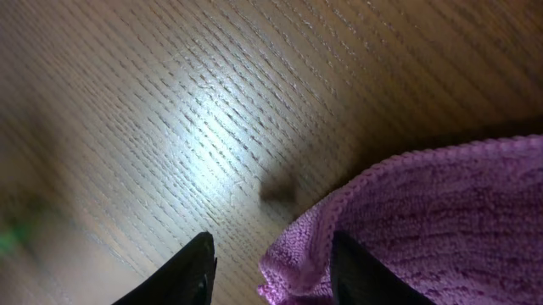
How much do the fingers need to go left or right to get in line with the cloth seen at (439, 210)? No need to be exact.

6 cm right

